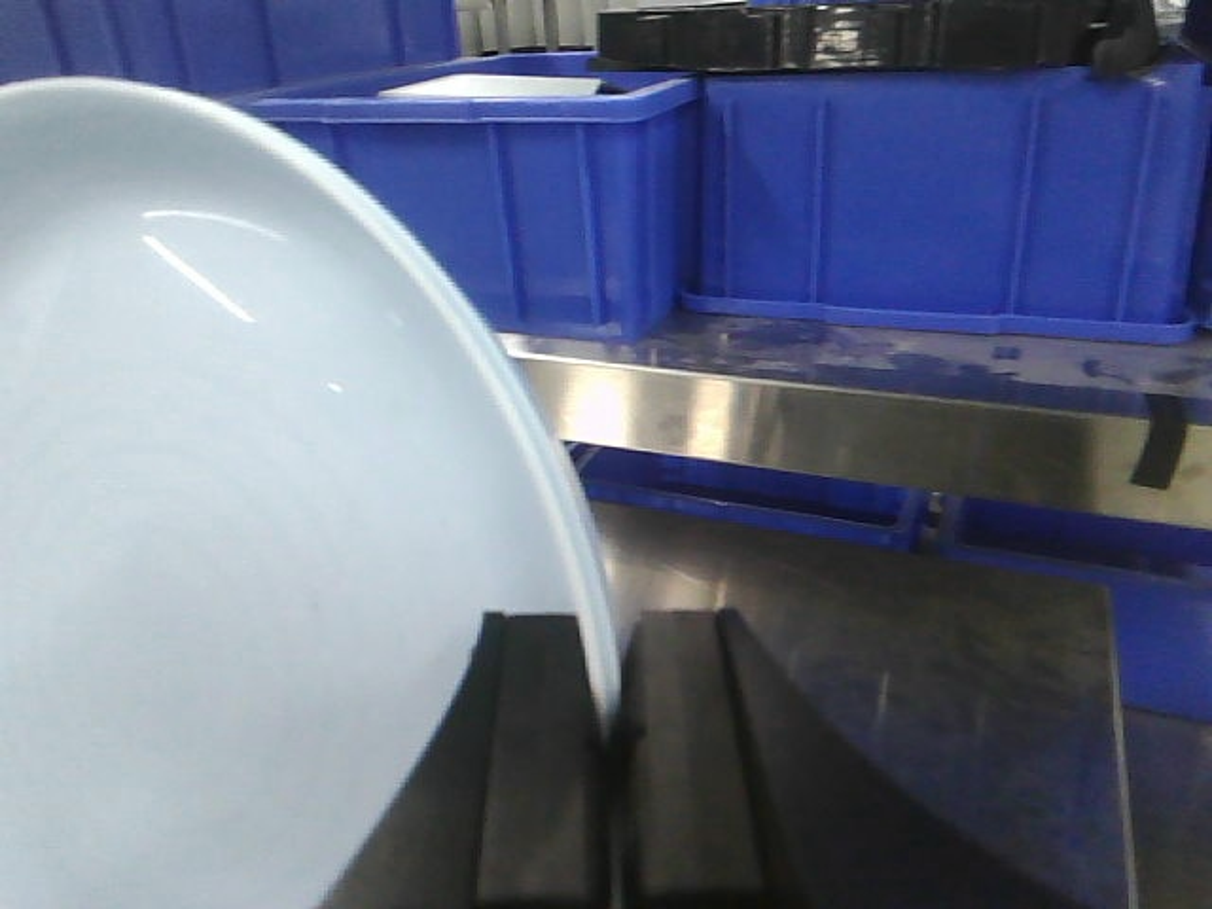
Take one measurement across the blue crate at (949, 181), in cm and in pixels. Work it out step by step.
Actual size ≈ 16.8 cm
Edges: (941, 328), (955, 74)
Apparent size = √((955 - 941)² + (328 - 74)²) = 254 px
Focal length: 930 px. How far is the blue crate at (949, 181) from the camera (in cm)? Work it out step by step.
Depth = focal length × actual size / apparent size = 930 × 16.8 / 254 = 61.5 cm
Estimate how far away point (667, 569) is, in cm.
57.6
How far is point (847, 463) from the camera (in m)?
0.560
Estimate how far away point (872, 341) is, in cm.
64.4
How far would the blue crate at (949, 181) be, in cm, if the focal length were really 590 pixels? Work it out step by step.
Depth = focal length × actual size / apparent size = 590 × 16.8 / 254 = 39.0 cm
